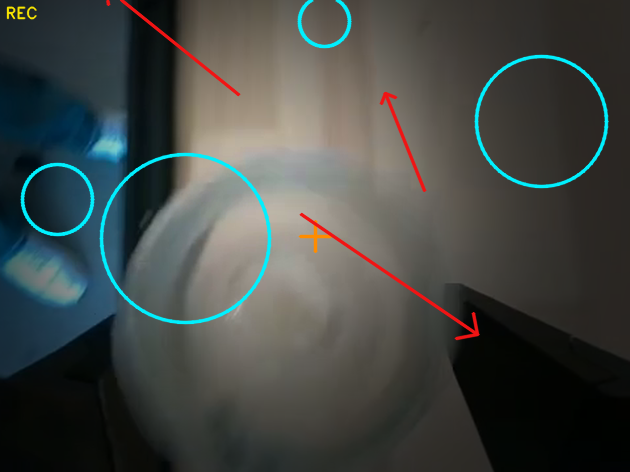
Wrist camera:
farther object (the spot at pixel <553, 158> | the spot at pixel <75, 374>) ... The spot at pixel <553, 158>
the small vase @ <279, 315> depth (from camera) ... 20.2 centimetres
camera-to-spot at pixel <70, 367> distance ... 6.4 centimetres
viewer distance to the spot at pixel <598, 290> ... 21.0 centimetres
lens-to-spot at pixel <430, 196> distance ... 21.3 centimetres
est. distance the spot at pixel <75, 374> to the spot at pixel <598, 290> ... 22.5 centimetres
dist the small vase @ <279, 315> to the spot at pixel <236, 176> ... 7.0 centimetres
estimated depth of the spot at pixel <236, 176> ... 20.7 centimetres
